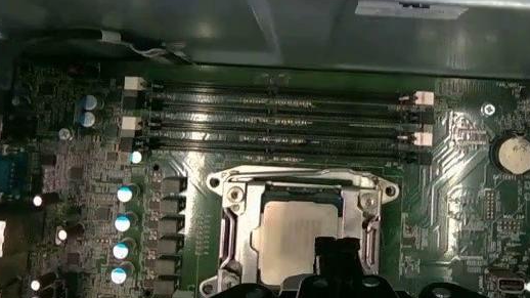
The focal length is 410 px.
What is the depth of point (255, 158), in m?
0.218
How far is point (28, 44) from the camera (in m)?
0.162
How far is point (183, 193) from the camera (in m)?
0.216
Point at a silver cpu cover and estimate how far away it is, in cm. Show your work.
Position in the image: (277, 208)
Edges: (221, 231), (379, 236)
Size in the image = √((379 − 221)² + (236 − 231)²) = 158 px
Actual size ≈ 8.2 cm
Distance from the camera = focal length × actual size ÷ size in the image = 410 × 8.2 ÷ 158 = 21.3 cm
